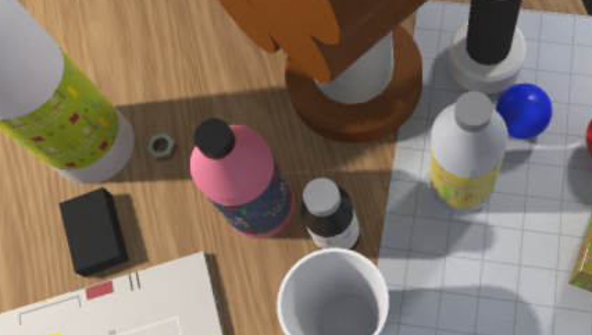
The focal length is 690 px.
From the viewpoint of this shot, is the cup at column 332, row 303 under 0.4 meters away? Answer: No
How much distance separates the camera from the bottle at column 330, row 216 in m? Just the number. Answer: 0.591
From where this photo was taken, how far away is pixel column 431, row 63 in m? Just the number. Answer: 0.744
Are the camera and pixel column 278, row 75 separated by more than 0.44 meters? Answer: Yes
